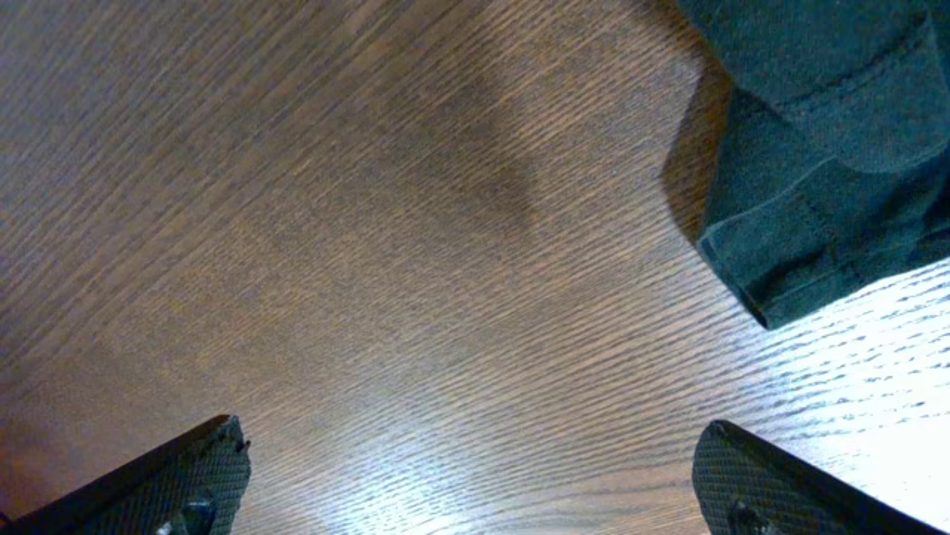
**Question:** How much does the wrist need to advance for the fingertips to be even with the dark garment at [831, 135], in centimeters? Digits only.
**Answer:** 2.8

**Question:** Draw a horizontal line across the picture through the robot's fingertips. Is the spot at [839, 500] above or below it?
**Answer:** below

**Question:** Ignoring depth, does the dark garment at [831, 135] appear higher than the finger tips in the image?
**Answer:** yes

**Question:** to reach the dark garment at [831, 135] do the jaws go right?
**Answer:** yes

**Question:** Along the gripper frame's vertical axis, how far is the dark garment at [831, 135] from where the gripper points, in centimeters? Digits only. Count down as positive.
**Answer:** -5.5

